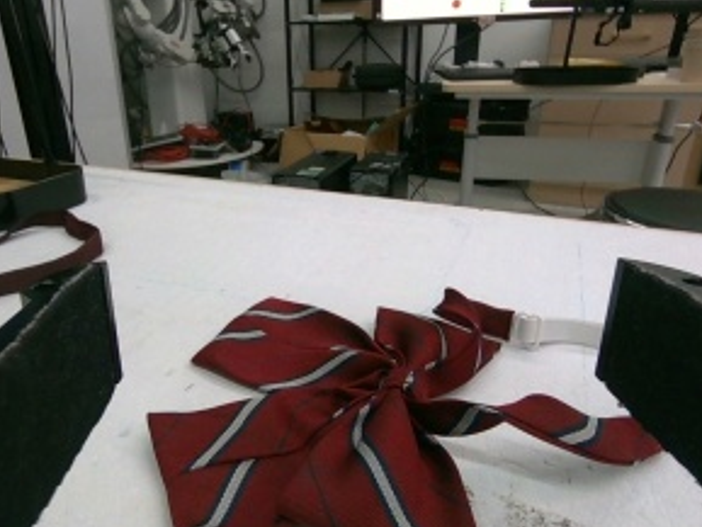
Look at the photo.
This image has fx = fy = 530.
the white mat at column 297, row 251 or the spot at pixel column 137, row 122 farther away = the spot at pixel column 137, row 122
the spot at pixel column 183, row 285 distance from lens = 29.9 centimeters
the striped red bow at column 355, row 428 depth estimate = 17.5 centimeters
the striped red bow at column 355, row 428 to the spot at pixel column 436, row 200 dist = 239.8 centimeters
